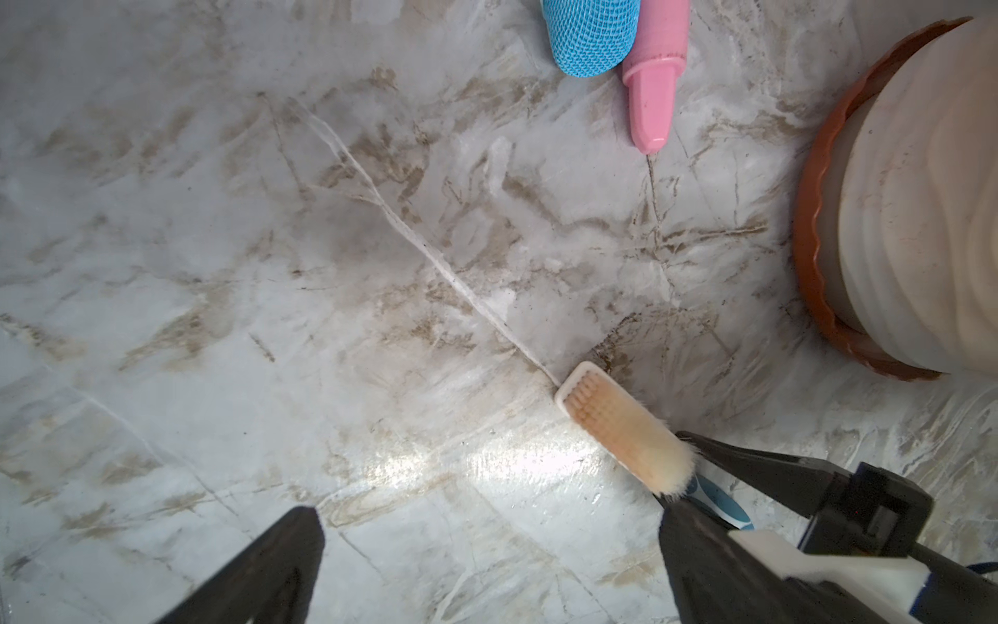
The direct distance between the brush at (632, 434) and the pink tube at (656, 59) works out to 0.187 m.
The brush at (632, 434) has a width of 0.031 m.
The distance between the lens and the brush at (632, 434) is 0.197 m.
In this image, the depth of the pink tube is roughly 0.181 m.
